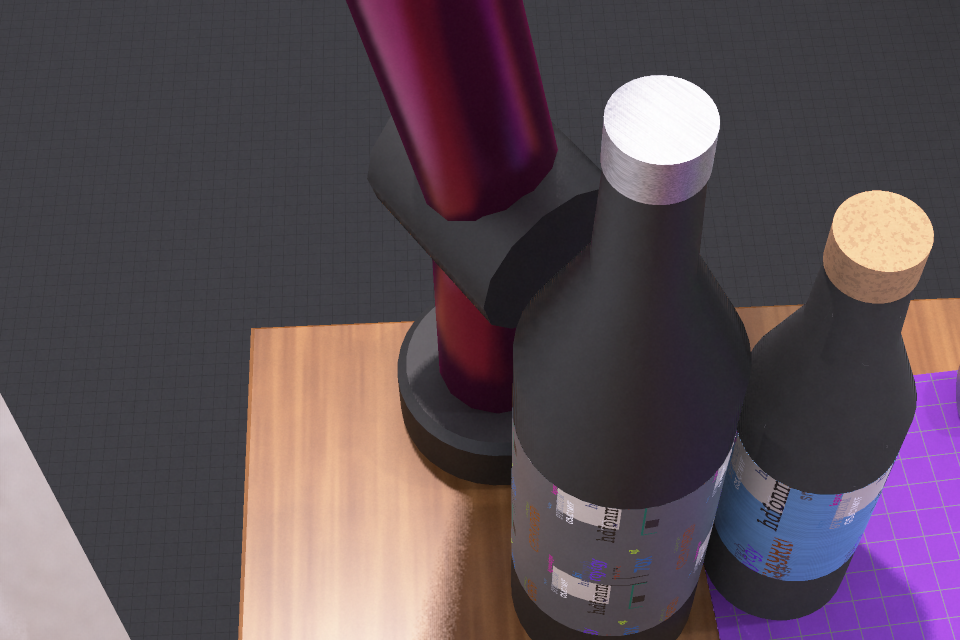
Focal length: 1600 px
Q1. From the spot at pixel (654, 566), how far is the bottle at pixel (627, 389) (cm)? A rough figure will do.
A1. roughly 11 cm

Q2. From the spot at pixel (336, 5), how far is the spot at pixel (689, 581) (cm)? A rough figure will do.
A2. roughly 164 cm

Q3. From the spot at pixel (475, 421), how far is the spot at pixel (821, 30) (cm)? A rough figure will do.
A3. roughly 156 cm

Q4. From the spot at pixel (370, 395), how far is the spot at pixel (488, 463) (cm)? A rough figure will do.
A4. roughly 7 cm

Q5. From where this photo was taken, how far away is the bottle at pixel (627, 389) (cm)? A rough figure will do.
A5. roughly 48 cm

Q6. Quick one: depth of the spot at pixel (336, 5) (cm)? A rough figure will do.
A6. roughly 213 cm

